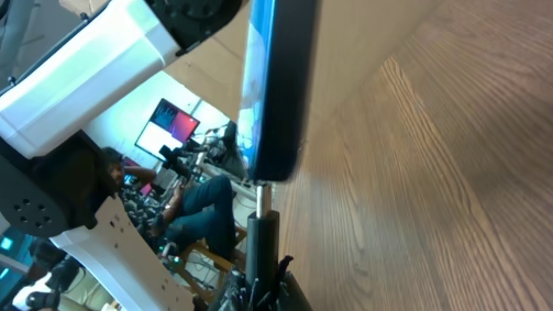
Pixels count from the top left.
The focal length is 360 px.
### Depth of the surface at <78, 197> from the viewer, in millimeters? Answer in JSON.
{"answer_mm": 333}

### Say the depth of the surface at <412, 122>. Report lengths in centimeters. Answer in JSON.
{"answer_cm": 56.1}

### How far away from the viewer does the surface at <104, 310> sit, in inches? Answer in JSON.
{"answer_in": 79.7}

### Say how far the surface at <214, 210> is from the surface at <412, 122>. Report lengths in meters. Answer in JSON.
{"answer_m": 1.805}

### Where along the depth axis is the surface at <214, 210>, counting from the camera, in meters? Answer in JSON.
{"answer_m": 2.218}

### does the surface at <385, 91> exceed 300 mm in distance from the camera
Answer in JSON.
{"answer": true}

